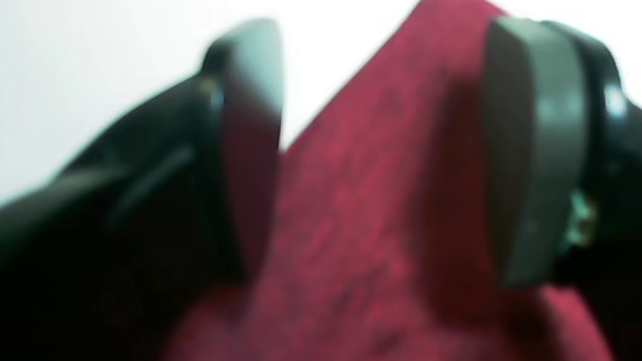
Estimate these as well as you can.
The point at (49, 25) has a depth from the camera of 14.3 centimeters.
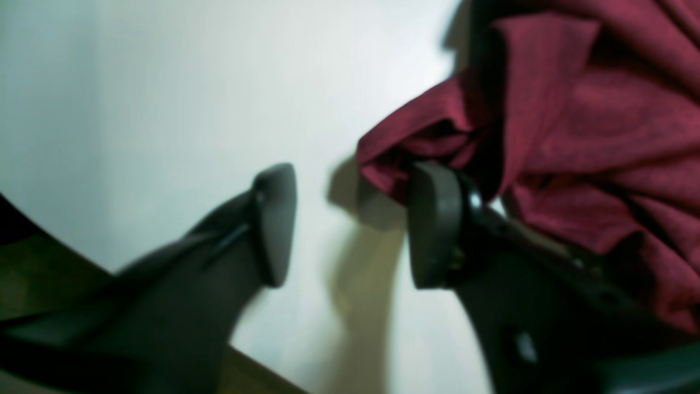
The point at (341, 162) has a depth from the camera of 12.9 centimeters.
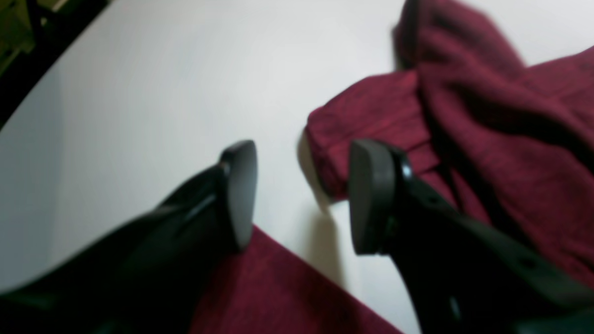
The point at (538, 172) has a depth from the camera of 13.5 centimeters.
